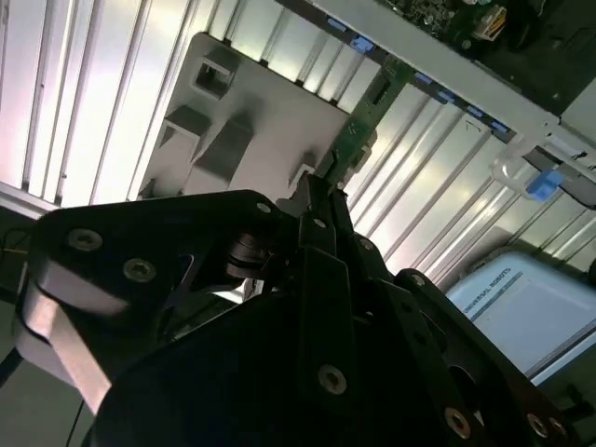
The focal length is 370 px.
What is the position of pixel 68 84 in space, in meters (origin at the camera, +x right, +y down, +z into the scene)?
(-0.237, -0.142, 0.378)

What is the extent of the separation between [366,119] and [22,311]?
0.143 metres

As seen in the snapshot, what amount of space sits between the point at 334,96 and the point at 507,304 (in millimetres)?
338

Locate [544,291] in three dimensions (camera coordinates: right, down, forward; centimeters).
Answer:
(30.6, 8.6, 45.1)

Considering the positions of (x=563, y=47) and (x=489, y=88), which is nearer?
(x=489, y=88)

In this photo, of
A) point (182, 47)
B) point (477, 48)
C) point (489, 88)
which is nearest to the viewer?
point (489, 88)

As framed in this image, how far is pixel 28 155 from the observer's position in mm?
424

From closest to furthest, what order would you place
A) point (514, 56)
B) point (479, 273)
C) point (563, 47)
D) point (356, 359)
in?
point (356, 359) < point (563, 47) < point (514, 56) < point (479, 273)

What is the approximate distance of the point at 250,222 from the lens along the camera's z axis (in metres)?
0.105

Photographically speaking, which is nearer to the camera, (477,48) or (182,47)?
(477,48)

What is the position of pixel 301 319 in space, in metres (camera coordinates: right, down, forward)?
(0.001, 0.020, 0.074)

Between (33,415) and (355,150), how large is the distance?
1.888 meters

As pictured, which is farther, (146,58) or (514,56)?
(146,58)

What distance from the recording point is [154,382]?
0.186 feet

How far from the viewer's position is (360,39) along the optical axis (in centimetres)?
21.7

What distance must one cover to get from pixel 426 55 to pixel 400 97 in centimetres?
18.3

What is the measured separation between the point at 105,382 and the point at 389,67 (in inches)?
6.48

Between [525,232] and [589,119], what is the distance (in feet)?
0.880

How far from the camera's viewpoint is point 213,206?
101 millimetres

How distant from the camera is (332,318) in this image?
0.257ft

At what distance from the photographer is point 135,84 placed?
375 mm

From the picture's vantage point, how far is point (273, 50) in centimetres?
35.3

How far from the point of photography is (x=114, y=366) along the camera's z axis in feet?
0.207
